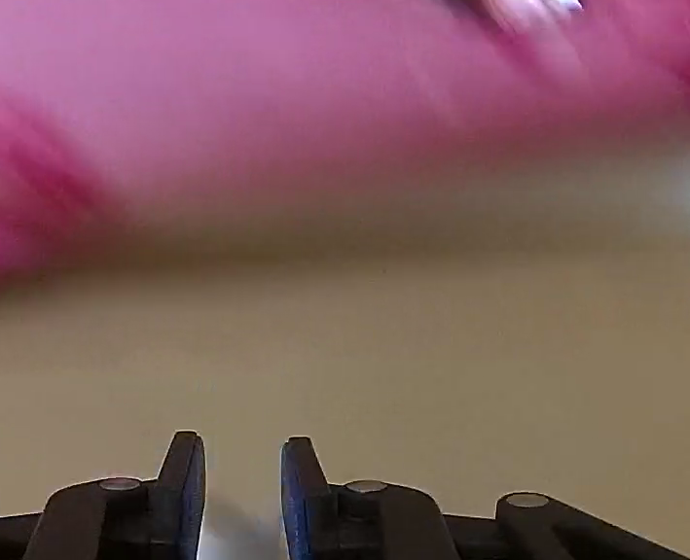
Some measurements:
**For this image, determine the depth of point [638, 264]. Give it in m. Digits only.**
0.375

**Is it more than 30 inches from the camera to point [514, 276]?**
no

